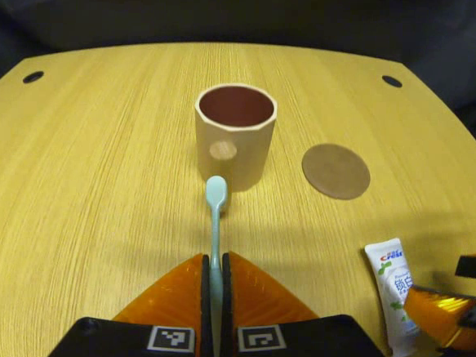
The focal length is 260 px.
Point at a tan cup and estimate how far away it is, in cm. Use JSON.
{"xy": [236, 109], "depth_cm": 23.1}
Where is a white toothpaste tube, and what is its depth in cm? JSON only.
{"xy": [384, 252], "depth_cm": 17.3}
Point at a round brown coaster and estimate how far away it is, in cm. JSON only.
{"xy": [337, 174], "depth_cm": 25.5}
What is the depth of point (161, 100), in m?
0.340
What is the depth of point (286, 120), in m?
0.316
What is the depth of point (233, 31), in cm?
49.3
